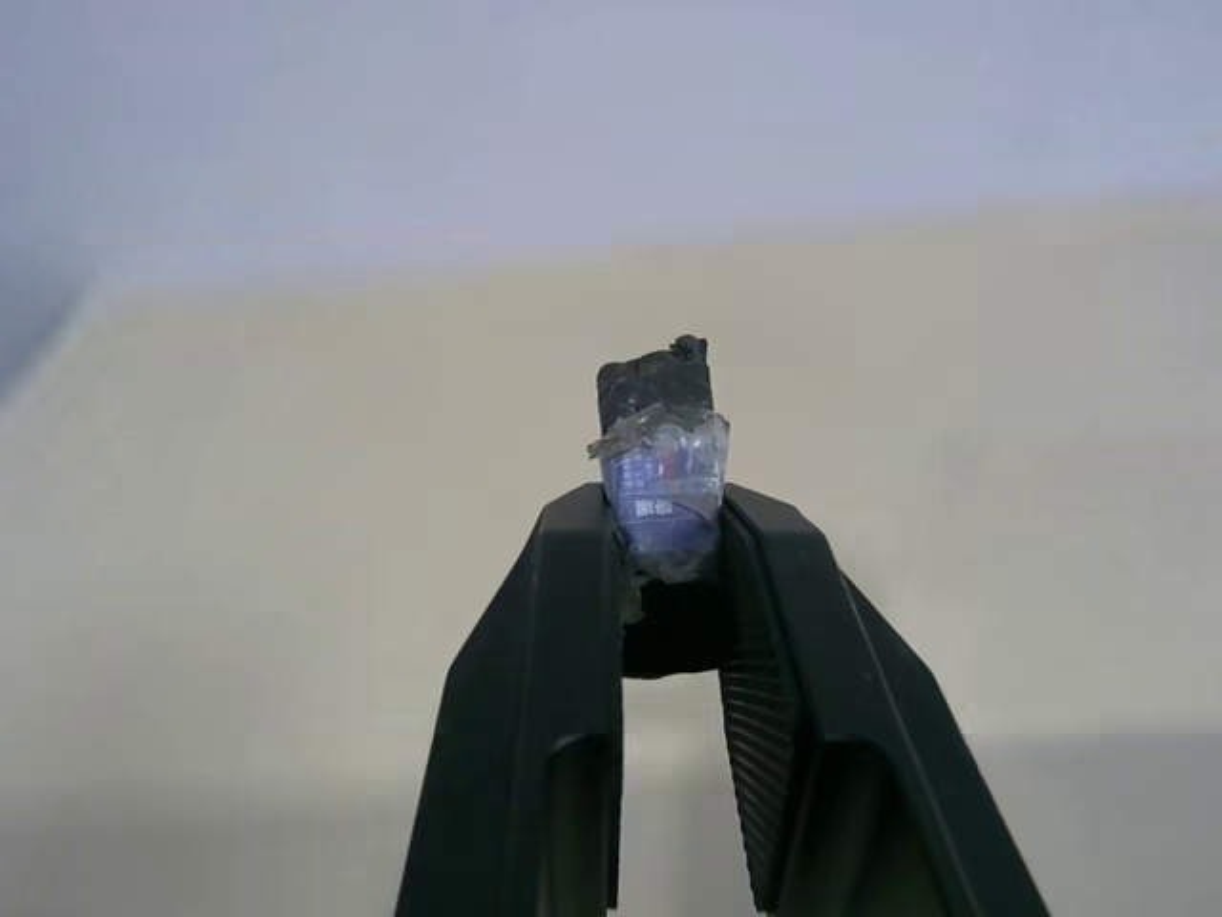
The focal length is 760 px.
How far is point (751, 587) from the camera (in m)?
0.07
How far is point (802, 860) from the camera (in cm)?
6.6
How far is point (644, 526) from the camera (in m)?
0.09
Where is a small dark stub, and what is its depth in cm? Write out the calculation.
Location: (657, 394)
Opposite edges: (599, 393), (709, 370)
Size in pixels = √((709 − 599)² + (393 − 370)²) = 112 px
Actual size ≈ 1.4 cm
Depth = focal length × actual size / size in pixels = 760 × 1.4 / 112 = 9.5 cm
